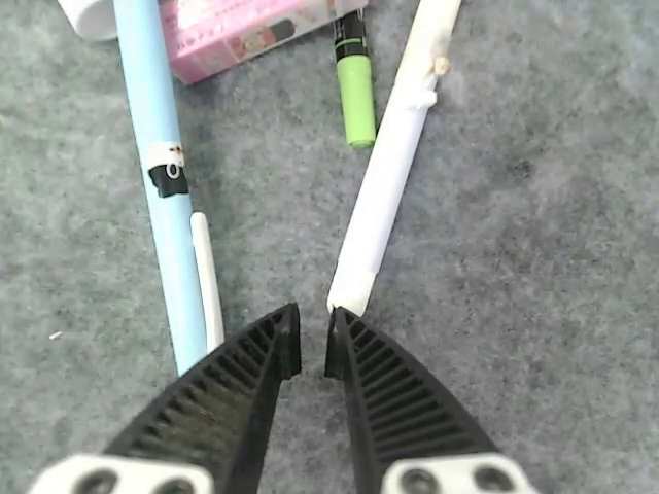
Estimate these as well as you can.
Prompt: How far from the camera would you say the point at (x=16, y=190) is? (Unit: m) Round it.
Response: ~0.13 m

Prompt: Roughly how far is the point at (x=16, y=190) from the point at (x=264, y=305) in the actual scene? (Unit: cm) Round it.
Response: ~8 cm

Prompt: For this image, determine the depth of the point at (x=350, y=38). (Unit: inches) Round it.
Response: ~5 in

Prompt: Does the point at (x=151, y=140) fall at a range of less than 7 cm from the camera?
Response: No

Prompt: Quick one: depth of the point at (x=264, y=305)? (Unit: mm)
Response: ~135 mm

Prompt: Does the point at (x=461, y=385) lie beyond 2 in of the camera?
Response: Yes

